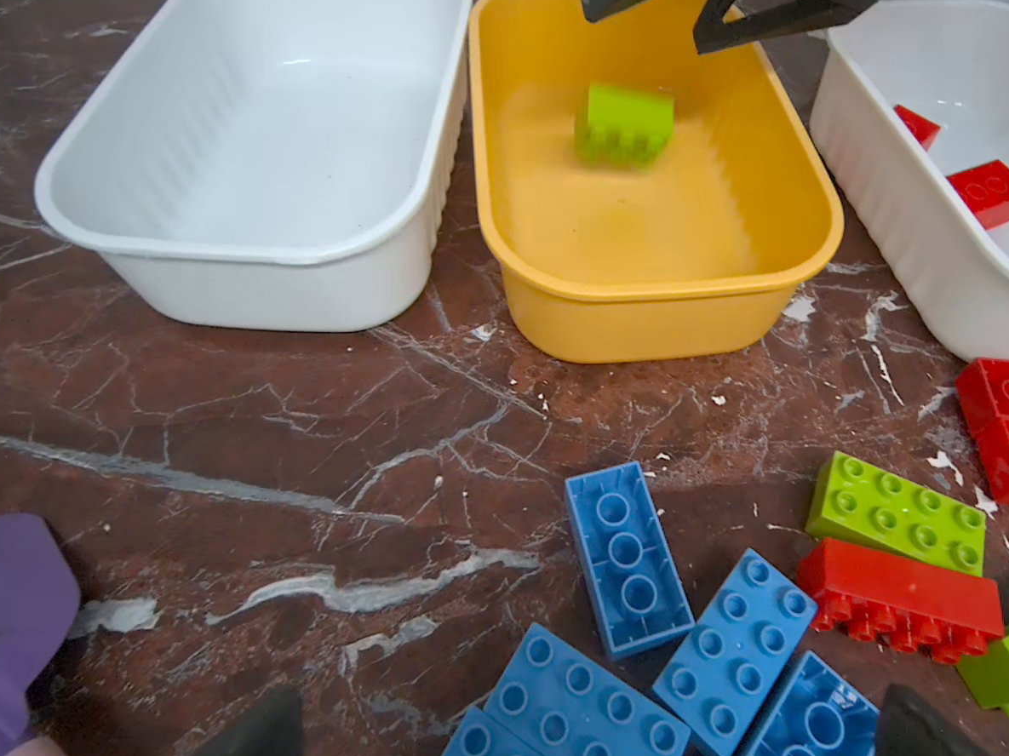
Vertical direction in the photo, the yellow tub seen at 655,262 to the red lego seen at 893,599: down.
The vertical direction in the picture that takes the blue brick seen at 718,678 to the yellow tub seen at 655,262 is up.
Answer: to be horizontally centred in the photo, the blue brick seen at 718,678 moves left.
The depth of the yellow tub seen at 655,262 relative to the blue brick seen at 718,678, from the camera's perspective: farther.
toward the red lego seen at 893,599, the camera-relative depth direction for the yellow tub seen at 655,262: closer
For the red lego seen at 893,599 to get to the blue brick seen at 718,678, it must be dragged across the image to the left.
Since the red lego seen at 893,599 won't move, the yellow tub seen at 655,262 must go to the right in the image to meet it.
